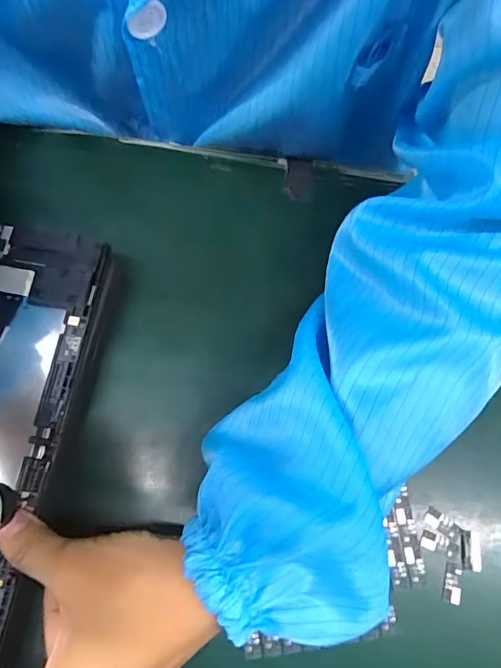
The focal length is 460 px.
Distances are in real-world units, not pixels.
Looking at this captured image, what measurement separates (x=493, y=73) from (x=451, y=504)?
0.20 metres

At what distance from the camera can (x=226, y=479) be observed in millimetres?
173

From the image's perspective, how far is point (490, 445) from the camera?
26.5 cm

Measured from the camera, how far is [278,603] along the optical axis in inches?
6.92

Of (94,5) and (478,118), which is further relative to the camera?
(94,5)

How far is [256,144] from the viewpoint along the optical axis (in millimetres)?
302

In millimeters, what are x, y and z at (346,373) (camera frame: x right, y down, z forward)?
(41, 17, 198)

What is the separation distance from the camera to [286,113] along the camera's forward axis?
25.9 cm

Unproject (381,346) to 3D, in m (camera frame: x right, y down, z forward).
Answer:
(0.056, 0.006, 0.198)

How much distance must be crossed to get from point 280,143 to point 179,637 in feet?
0.89

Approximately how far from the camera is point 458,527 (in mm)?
243

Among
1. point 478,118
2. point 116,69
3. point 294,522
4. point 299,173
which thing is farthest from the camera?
point 299,173

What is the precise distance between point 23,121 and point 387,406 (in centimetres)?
28.6

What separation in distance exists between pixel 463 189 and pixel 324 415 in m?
0.12

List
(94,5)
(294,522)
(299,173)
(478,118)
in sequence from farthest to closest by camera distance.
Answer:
(299,173) > (94,5) > (478,118) > (294,522)

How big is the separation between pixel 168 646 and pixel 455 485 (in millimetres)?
169

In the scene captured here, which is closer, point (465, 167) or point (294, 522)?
point (294, 522)

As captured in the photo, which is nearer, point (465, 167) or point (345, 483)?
point (345, 483)

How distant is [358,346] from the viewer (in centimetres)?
20.3

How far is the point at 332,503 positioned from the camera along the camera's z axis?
168 millimetres

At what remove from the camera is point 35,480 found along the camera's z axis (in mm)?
225

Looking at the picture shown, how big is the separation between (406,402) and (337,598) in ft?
0.27

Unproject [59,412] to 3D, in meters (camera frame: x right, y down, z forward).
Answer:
(-0.099, 0.041, 0.237)
